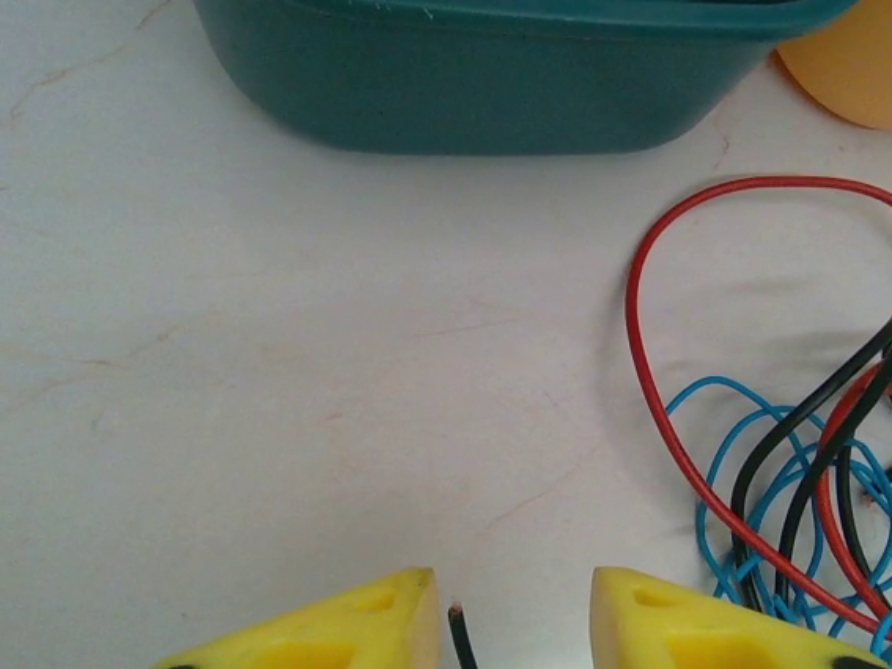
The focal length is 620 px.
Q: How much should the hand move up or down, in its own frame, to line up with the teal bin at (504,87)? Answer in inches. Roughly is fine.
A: 3 inches up
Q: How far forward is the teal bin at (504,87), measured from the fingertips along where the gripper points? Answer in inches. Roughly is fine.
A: 3 inches
